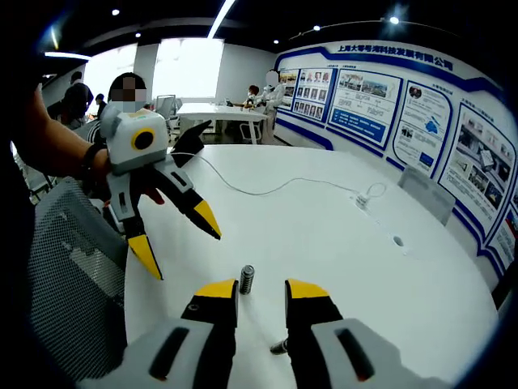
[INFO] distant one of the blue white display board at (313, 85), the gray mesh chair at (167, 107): blue white display board
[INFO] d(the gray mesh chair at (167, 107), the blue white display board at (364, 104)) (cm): 309
